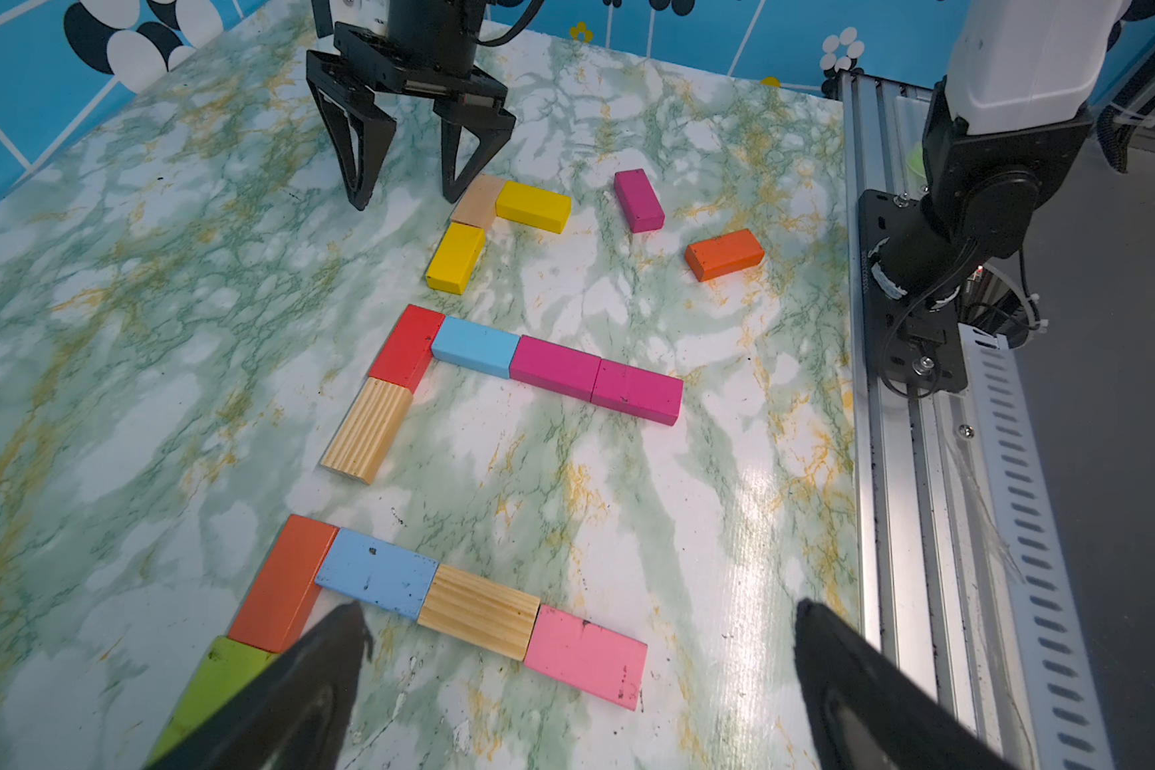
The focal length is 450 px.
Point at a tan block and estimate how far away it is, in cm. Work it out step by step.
Position in the image: (361, 444)
Endpoints: (346, 417), (392, 440)
Apparent size = √((392 − 346)² + (440 − 417)²) = 51 px
True size ≈ 3.3 cm
Distance from the camera = focal length × true size / apparent size = 450 × 3.3 / 51 = 29.1 cm
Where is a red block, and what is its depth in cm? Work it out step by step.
Position in the image: (401, 364)
Endpoints: (391, 382), (427, 309)
Apparent size = √((427 − 391)² + (382 − 309)²) = 81 px
True size ≈ 5.8 cm
Distance from the camera = focal length × true size / apparent size = 450 × 5.8 / 81 = 32.2 cm
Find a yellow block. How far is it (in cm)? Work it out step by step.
Position in the image: (530, 206)
Endpoints: (498, 196), (568, 216)
Apparent size = √((568 − 498)² + (216 − 196)²) = 73 px
True size ≈ 6.4 cm
Distance from the camera = focal length × true size / apparent size = 450 × 6.4 / 73 = 39.5 cm
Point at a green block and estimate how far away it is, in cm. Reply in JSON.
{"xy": [233, 663], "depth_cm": 22.2}
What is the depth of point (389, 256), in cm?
37.1
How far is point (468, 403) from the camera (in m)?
0.313
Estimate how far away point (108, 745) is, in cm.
21.7
